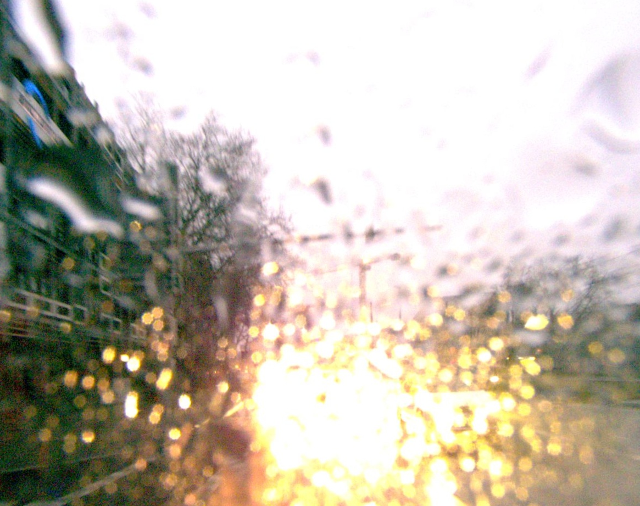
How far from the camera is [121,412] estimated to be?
1935 cm

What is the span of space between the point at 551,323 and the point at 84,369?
3670cm

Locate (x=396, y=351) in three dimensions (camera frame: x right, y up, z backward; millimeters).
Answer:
(7756, -10016, -50163)

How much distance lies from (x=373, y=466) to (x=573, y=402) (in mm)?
13258

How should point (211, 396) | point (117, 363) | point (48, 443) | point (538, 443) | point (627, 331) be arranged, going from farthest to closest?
point (627, 331) > point (117, 363) > point (211, 396) > point (48, 443) > point (538, 443)

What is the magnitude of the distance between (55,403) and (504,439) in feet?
74.4

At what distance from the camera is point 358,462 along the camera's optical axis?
8.46 metres

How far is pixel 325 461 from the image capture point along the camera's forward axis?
8687 mm

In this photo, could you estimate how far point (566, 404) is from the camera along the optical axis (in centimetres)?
1826

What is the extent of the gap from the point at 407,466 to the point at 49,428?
1191 centimetres

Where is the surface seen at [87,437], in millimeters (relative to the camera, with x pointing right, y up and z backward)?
(-6279, -4854, -12471)

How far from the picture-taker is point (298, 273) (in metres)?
37.4

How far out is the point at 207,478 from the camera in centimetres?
763

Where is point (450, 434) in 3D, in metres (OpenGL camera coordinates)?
(3.10, -4.26, -11.32)

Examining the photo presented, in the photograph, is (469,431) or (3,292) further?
(3,292)

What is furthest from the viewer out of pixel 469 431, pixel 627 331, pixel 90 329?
pixel 627 331

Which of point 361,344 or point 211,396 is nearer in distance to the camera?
point 211,396

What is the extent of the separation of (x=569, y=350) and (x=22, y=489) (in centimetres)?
7980

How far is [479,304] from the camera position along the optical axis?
31058 mm

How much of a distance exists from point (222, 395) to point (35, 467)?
18.5m

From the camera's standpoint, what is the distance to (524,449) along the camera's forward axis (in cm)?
896

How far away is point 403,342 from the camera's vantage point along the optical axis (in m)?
44.5

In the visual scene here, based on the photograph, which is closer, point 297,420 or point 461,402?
point 461,402
